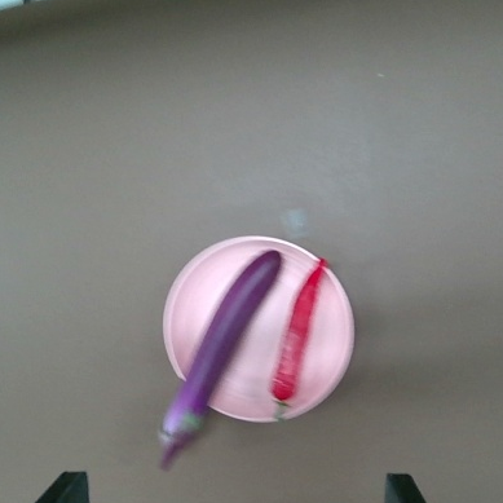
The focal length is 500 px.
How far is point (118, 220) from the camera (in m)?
0.552
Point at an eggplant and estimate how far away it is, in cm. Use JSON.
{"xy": [228, 335], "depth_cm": 50.9}
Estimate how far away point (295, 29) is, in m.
0.512
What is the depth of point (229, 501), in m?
0.577
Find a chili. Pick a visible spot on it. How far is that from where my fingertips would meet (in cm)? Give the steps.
Where the fingertips would meet: pixel (238, 484), depth: about 16.4 cm
Chili: pixel (299, 336), depth: about 52.0 cm
Ahead = object depth - fingertip depth = 52.0 - 16.4 = 35.6 cm
Right of the fingertips: about 4.0 cm
Down from the fingertips: about -1.9 cm
Distance = sqrt(ahead^2 + right^2 + down^2) = sqrt(35.6^2 + 4.0^2 + (-1.9)^2) = 35.9 cm
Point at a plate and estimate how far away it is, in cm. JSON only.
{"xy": [339, 330], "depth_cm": 52.4}
